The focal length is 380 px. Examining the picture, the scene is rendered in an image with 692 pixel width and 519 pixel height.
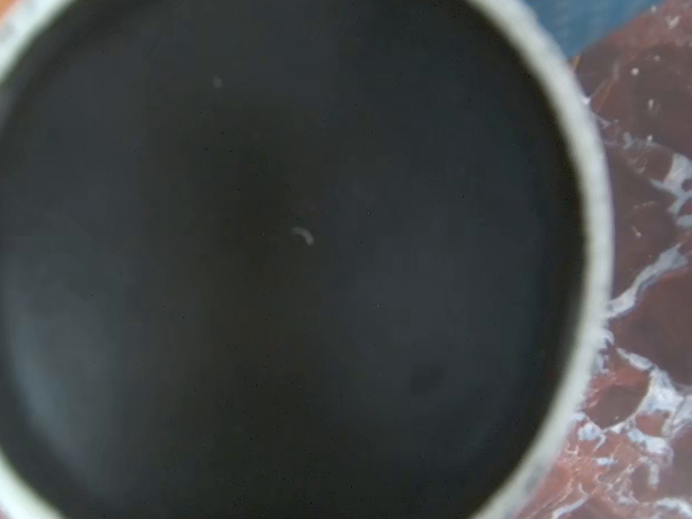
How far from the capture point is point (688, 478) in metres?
0.206

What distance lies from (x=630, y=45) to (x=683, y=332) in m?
0.112

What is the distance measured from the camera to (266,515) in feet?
0.158

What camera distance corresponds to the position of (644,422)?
195 mm

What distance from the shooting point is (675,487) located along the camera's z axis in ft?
0.672

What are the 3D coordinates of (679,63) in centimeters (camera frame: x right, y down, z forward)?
(12.2, -7.0, 17.1)

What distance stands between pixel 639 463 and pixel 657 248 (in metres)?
0.090

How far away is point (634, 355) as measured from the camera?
0.618 ft

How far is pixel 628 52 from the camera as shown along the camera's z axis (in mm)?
165

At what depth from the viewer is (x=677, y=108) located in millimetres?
174

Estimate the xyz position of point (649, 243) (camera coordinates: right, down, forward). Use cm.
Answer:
(11.9, -0.7, 18.1)

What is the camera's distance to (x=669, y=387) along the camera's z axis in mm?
195

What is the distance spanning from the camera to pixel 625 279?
181mm

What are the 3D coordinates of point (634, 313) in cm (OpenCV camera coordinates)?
(11.6, 2.0, 18.5)
